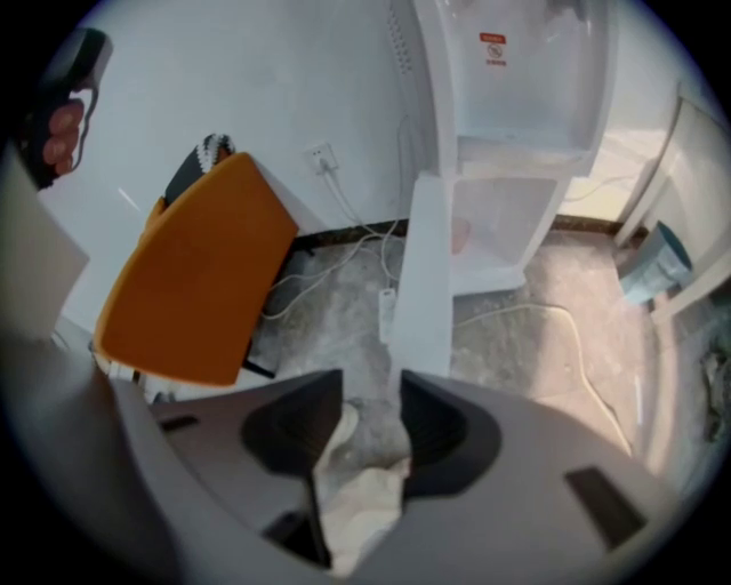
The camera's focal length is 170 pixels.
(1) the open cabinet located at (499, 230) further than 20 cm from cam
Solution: yes
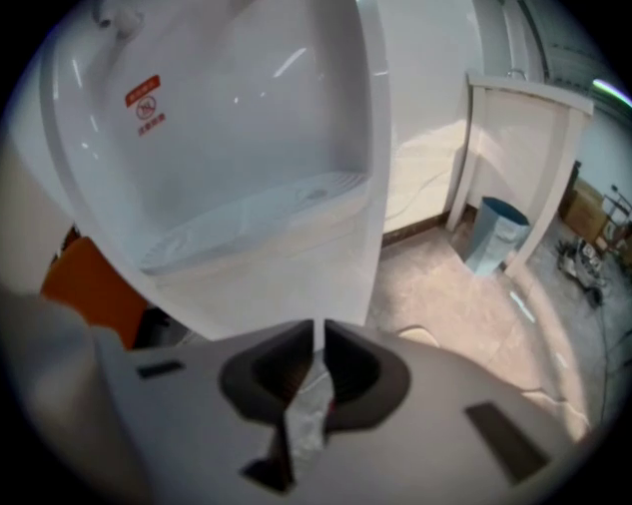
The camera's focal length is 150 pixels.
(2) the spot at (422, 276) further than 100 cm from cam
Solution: no
